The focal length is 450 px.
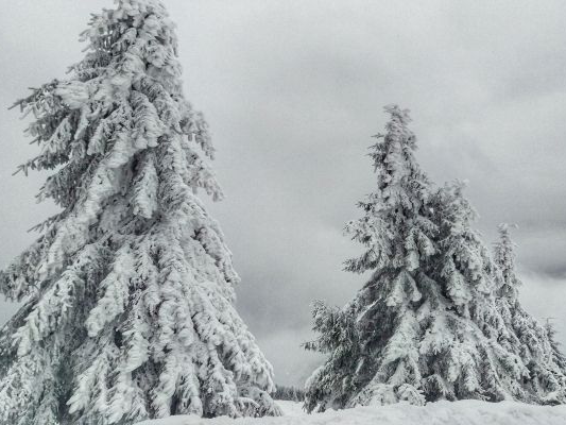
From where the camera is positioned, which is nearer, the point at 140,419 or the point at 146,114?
the point at 140,419

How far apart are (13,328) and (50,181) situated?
9.87ft

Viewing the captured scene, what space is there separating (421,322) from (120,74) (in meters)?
10.3

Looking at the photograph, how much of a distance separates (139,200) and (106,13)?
481 centimetres

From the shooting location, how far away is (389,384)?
39.3 ft

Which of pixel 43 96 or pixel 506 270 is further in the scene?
pixel 506 270

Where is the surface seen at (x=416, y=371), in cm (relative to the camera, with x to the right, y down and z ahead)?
(357, 424, 1194)

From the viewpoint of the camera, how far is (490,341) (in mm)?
12525

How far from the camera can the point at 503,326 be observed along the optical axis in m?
13.7

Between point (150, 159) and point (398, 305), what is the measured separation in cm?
842

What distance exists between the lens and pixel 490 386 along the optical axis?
1216 cm

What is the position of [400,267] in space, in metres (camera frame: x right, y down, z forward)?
(3.69, 1.71, 14.02)

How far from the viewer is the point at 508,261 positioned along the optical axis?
20.4 m

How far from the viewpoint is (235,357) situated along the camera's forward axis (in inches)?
341

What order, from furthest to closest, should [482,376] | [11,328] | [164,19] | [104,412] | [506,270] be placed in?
[506,270], [482,376], [164,19], [11,328], [104,412]

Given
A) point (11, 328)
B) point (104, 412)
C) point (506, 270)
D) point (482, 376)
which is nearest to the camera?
point (104, 412)

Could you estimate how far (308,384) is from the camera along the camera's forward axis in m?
14.9

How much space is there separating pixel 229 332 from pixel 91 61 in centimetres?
695

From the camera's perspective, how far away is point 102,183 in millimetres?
8643

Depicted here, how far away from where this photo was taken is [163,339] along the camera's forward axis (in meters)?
8.09

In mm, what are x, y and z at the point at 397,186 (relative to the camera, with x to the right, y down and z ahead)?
(3668, -831, 14320)

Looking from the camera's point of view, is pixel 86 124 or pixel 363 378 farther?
pixel 363 378

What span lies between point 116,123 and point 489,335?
11910 mm
